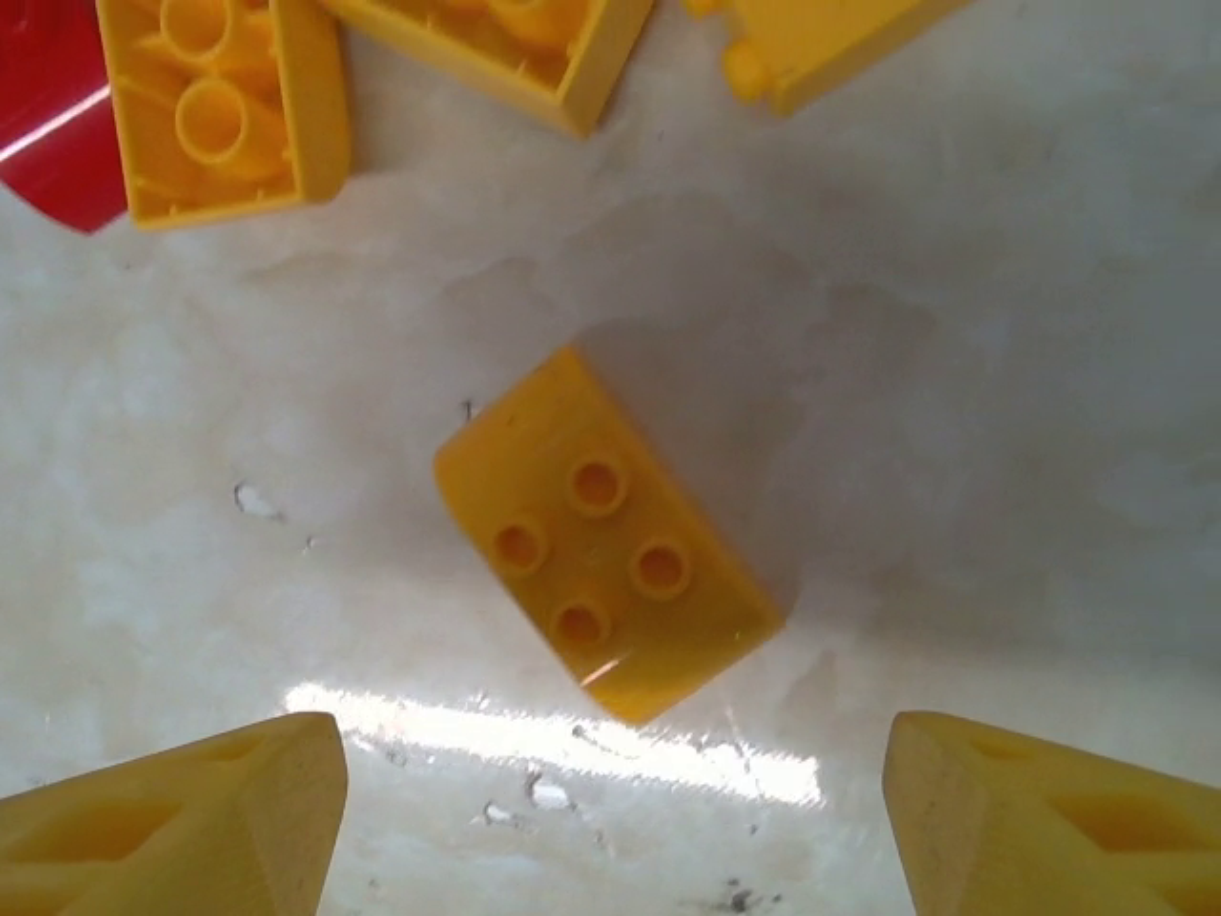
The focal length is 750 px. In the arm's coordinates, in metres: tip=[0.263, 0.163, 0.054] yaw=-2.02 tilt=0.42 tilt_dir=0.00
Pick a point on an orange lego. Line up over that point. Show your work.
Orange lego: pixel (607, 560)
Spot straight below the gripper: (647, 672)
Error right in the image ≈ -0.006 m
Error up in the image ≈ 0.018 m
Image right, in the arm's axes = (cos(yaw), sin(yaw)) = (cos(-2.02), sin(-2.02)) = (-0.434, -0.901)
Image up, in the arm's axes = (-sin(yaw), cos(yaw)) = (0.901, -0.434)
Move = error right * image right + error up * image up = -0.006 * (-0.434, -0.901) + 0.018 * (0.901, -0.434) = (0.019, -0.002) m
Goal = tip + move = (0.263, 0.163) + (0.019, -0.002) = (0.282, 0.161) m
Length of the move = sqrt(0.019^2 + (-0.002)^2) = 0.019 m
Lined up before the move (within 0.02 m)? 0.019 < 0.02, so yes
